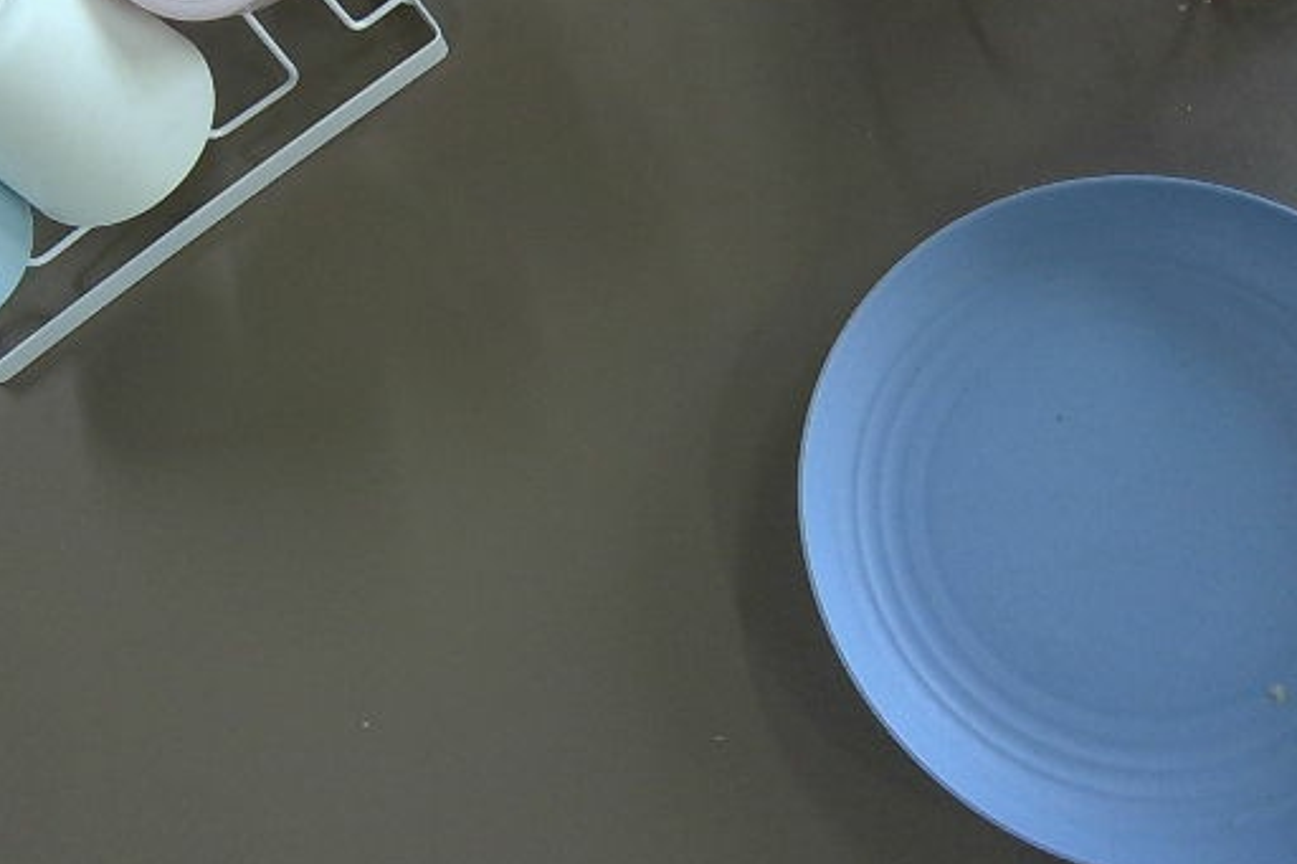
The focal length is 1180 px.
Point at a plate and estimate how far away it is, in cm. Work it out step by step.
Position in the image: (1105, 538)
Opposite edges: (1077, 181), (1077, 862)
Apparent span = 862 - 181 = 681 px
Physical span ≈ 22.1 cm
Distance from the camera = focal length · physical span / apparent span = 1180 · 22.1 / 681 = 38.3 cm
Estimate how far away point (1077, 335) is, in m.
0.42
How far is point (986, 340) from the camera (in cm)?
41.8
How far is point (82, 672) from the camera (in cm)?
44.1
